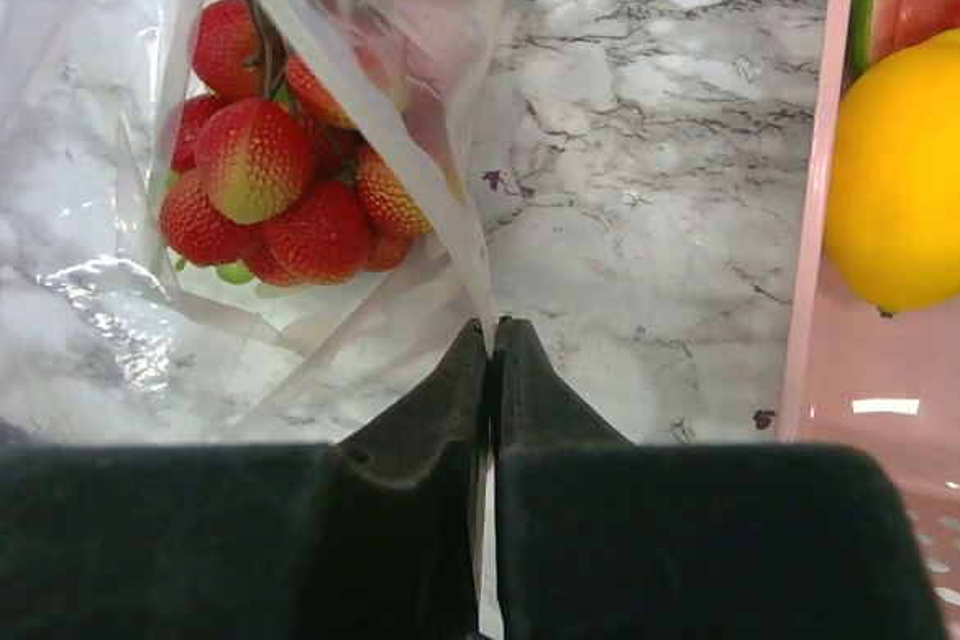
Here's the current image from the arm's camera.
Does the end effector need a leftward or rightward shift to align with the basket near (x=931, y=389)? right
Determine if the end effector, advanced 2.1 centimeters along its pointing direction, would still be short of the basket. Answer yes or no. yes
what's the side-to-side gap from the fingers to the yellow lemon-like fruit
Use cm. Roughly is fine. 12 centimeters right
